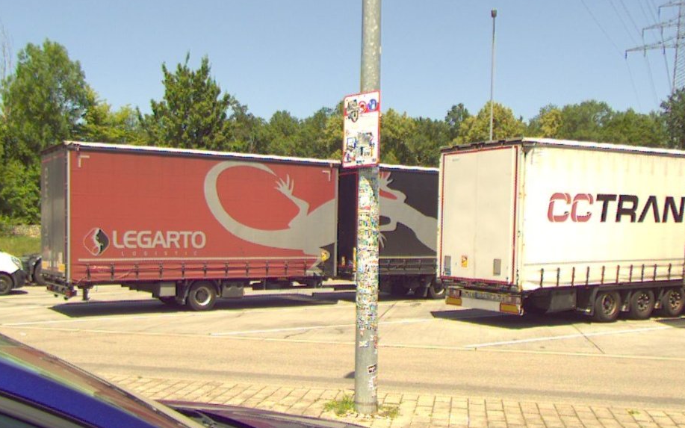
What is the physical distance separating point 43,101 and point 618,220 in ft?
104

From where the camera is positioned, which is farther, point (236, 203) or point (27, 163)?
point (27, 163)

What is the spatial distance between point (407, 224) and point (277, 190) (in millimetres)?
4661

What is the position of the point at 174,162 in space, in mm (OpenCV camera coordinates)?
(-4282, -1255, 18437)

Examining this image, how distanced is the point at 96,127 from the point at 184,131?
5921 millimetres

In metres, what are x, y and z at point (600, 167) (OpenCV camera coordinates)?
(5.91, -1.00, 17.88)

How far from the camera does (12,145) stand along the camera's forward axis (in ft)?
142

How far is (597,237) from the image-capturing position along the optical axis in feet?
58.6

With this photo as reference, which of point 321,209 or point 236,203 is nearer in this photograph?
point 236,203

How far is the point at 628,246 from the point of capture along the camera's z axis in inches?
732

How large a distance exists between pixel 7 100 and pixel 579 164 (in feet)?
122

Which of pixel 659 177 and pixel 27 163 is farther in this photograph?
pixel 27 163

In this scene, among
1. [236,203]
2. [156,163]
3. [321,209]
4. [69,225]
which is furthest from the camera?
[321,209]

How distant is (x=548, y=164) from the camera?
16868 mm

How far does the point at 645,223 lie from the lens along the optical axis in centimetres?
1897

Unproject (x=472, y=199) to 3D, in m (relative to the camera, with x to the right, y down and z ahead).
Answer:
(2.92, -0.30, 17.27)

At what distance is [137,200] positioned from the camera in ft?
58.3

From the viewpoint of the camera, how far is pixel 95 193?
1719 cm

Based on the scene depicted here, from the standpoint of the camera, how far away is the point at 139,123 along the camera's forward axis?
45241 millimetres

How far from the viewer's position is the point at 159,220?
1813 centimetres

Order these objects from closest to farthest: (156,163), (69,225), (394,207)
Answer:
1. (69,225)
2. (156,163)
3. (394,207)

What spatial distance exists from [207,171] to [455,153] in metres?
6.24

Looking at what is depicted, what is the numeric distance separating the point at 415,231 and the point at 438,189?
5180 millimetres
